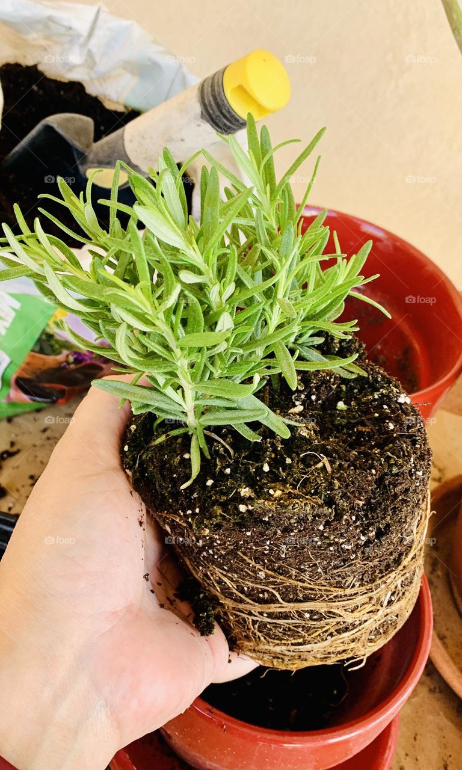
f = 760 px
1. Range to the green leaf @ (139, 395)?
about 0.247 metres
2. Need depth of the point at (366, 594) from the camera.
about 0.274 metres
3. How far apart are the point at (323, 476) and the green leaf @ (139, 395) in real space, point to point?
about 0.069 metres
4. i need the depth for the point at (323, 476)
about 0.261 metres
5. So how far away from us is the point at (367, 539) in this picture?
about 0.263 metres
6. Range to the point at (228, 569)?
about 0.272 metres
